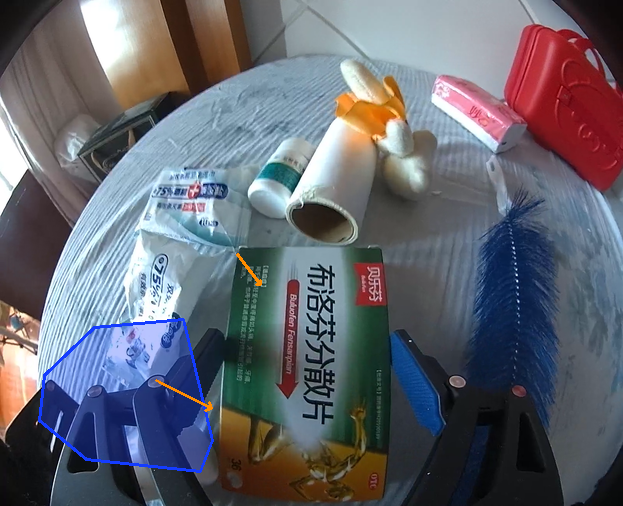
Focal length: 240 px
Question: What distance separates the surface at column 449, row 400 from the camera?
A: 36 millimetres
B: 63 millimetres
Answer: B: 63 millimetres

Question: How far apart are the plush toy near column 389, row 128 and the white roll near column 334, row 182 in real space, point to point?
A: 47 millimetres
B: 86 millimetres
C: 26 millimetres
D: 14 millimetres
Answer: A: 47 millimetres

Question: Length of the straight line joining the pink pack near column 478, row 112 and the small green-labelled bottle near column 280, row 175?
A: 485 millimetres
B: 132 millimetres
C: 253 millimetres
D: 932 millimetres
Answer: C: 253 millimetres

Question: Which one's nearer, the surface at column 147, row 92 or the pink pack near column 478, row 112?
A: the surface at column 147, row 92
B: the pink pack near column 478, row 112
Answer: B: the pink pack near column 478, row 112

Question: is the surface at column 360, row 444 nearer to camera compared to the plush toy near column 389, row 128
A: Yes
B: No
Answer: A: Yes

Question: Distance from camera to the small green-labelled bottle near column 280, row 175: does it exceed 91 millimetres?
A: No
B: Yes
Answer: B: Yes

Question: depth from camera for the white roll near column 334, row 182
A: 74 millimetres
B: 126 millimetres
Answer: B: 126 millimetres

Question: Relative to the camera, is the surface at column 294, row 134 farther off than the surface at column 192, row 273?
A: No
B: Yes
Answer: B: Yes

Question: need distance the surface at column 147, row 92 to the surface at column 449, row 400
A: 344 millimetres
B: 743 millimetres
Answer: B: 743 millimetres

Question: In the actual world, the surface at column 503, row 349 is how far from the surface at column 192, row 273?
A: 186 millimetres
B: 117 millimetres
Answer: A: 186 millimetres

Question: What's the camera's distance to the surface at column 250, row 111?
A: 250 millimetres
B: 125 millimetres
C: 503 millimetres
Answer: A: 250 millimetres

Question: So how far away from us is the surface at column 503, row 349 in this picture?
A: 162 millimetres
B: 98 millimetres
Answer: B: 98 millimetres

